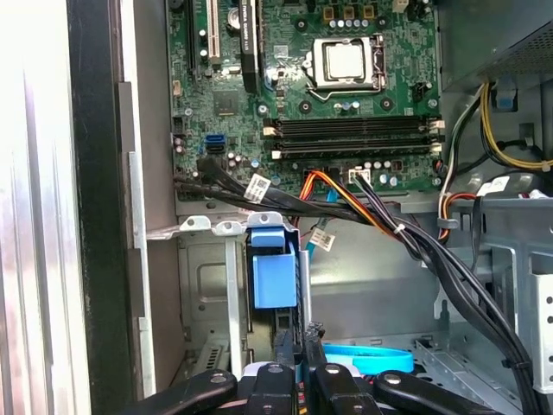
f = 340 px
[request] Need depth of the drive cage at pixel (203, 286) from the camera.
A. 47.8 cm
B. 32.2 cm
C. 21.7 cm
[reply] B. 32.2 cm
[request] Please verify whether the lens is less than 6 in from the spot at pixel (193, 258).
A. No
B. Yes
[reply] A. No
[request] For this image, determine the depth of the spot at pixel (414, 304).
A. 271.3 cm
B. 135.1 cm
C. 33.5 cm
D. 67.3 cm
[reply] C. 33.5 cm
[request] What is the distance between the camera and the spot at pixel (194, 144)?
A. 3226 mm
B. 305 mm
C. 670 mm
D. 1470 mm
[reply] B. 305 mm
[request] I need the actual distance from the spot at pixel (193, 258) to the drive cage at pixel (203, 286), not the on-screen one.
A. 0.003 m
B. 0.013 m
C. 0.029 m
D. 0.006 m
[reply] C. 0.029 m
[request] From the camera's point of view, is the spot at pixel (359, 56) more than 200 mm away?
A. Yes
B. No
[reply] A. Yes
